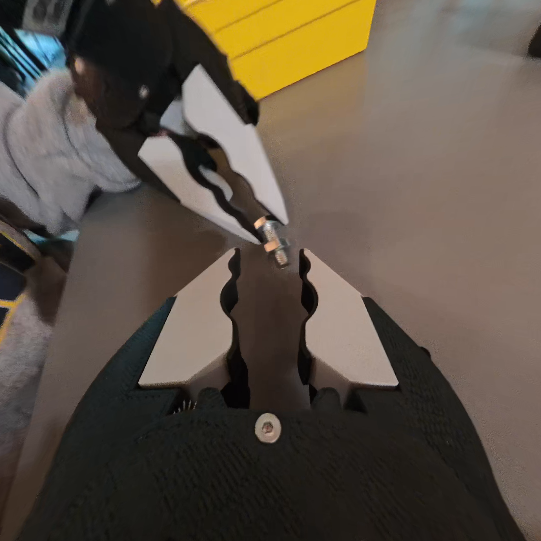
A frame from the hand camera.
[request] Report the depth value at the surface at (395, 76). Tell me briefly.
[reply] Somewhere near 254 millimetres.
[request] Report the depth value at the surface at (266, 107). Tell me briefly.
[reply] Somewhere near 287 millimetres.
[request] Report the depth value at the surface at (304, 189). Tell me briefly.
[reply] Somewhere near 211 millimetres.
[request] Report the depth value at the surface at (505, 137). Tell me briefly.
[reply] Somewhere near 184 millimetres.
